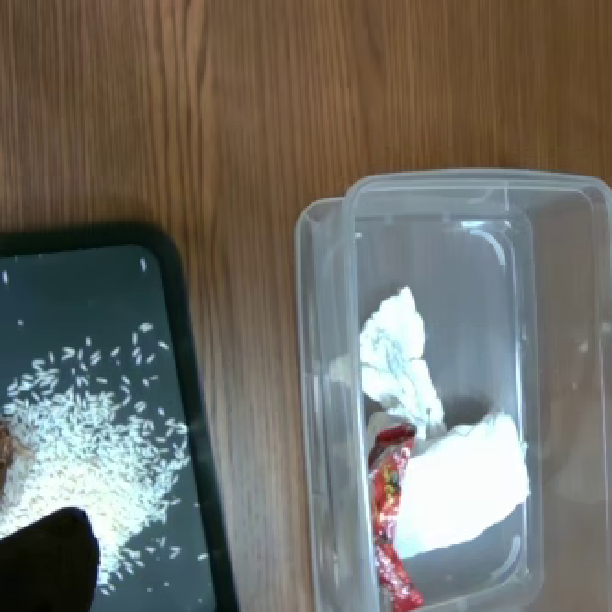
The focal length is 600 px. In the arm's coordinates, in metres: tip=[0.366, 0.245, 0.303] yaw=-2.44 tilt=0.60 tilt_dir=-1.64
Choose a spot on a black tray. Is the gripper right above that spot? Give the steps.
Black tray: at (81, 291)
Where the gripper would land: (172, 369)
Offset right in the image ≈ -0.050 m
Offset up in the image ≈ 0.048 m
Image right, in the arm's axes = (cos(yaw), sin(yaw)) = (cos(-2.44), sin(-2.44)) = (-0.764, -0.645)
Image up, in the arm's axes = (-sin(yaw), cos(yaw)) = (0.645, -0.764)
Move = offset right × image right + offset up × image up = -0.050 × (-0.764, -0.645) + 0.048 × (0.645, -0.764) = (0.069, -0.004) m
New position = tip + move = (0.366, 0.245) + (0.069, -0.004) = (0.435, 0.241) m
Length of the move = √(0.069² + (-0.004)²) = 0.069 m
Lined up (within 0.02 m)? 0.069 ≥ 0.02, so no
